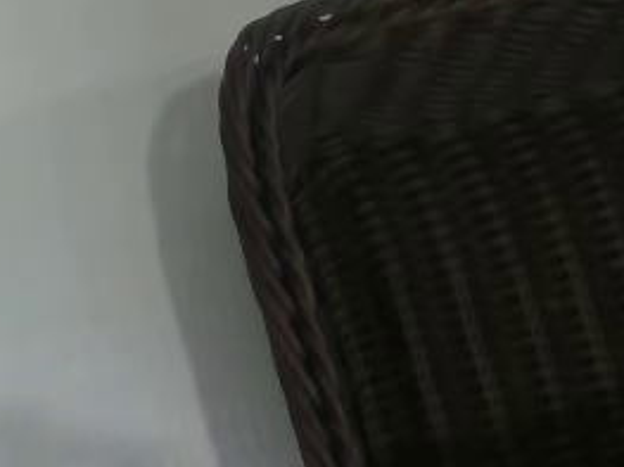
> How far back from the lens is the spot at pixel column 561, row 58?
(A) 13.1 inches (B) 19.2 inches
(B) 19.2 inches
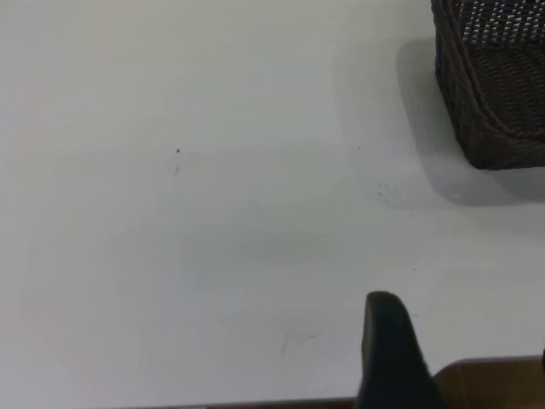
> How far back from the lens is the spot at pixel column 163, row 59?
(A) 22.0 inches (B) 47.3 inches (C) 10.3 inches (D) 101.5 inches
(A) 22.0 inches
